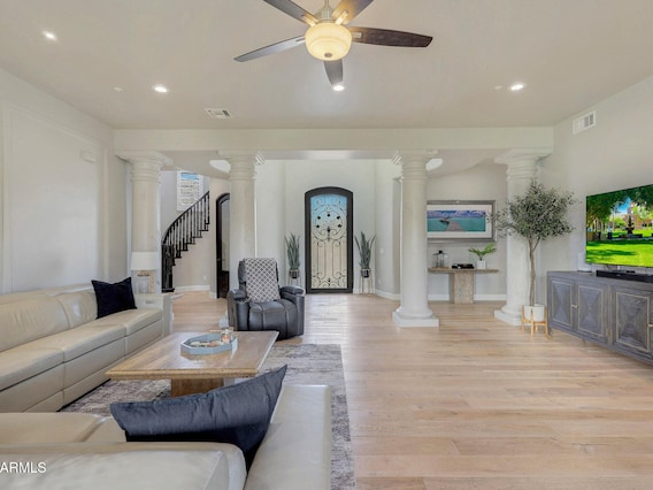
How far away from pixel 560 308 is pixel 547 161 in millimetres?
2345

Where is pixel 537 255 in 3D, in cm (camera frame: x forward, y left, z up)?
(512, -331, -17)

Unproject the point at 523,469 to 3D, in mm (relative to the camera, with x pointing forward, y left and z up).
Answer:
(1880, -1134, -1291)

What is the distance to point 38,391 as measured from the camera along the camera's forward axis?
7.73ft

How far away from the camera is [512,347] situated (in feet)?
13.1

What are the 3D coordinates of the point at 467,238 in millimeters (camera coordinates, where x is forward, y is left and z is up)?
(7197, -3095, 139)

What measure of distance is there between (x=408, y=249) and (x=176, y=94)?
12.3 ft

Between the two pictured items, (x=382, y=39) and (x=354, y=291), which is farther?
(x=354, y=291)

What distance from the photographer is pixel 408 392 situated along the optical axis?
112 inches

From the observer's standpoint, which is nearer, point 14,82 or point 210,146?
point 14,82

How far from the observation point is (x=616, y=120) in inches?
152

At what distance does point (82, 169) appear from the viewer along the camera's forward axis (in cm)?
438

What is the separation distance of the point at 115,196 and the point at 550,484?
5.86 metres

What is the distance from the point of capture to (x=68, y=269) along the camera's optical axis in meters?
4.15

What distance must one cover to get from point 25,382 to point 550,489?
3.29 m

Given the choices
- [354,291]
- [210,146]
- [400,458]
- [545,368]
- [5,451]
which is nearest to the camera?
[5,451]

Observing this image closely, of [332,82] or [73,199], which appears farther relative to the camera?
[73,199]

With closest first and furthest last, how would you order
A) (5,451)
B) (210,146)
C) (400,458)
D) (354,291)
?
(5,451), (400,458), (210,146), (354,291)

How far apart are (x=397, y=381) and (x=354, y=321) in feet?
7.52

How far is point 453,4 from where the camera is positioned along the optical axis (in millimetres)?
2363

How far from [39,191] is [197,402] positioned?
13.2ft

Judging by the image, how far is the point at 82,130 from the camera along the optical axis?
14.3 feet

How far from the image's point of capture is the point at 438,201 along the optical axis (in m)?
7.21
